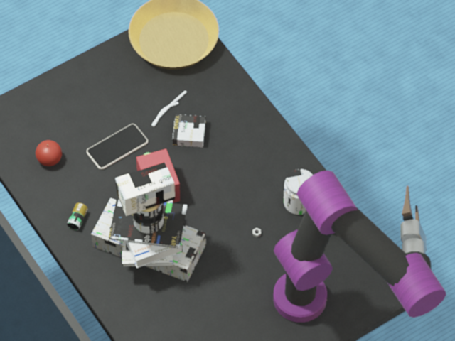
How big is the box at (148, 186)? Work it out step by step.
Physical span ~ 13.8 cm
Endpoints: (118, 197), (172, 179)
Apparent span = sqrt((172 - 118)**2 + (197 - 179)**2) = 57 px
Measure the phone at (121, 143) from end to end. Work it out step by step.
Physical span ~ 14.9 cm
Endpoints: (92, 160), (141, 132)
Apparent span = sqrt((141 - 92)**2 + (160 - 132)**2) = 56 px
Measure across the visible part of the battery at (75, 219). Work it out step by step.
Physical span ~ 6.9 cm
Endpoints: (71, 229), (82, 204)
Apparent span = sqrt((82 - 71)**2 + (229 - 204)**2) = 27 px
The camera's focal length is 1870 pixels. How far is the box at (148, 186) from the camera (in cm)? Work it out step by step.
Distance = focal length * physical span / apparent span = 1870 * 13.8 / 57 = 452.7 cm
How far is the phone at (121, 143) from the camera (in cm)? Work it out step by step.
Distance = focal length * physical span / apparent span = 1870 * 14.9 / 56 = 497.6 cm
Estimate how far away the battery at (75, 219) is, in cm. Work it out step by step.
Distance = focal length * physical span / apparent span = 1870 * 6.9 / 27 = 477.9 cm
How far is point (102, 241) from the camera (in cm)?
462.1
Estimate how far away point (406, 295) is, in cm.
418.8
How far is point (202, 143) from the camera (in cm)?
480.6
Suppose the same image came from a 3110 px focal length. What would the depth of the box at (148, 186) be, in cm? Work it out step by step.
Distance = focal length * physical span / apparent span = 3110 * 13.8 / 57 = 752.9 cm
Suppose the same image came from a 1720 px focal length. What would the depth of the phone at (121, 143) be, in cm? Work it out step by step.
Distance = focal length * physical span / apparent span = 1720 * 14.9 / 56 = 457.6 cm
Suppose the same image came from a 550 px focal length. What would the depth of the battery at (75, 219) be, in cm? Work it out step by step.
Distance = focal length * physical span / apparent span = 550 * 6.9 / 27 = 140.6 cm
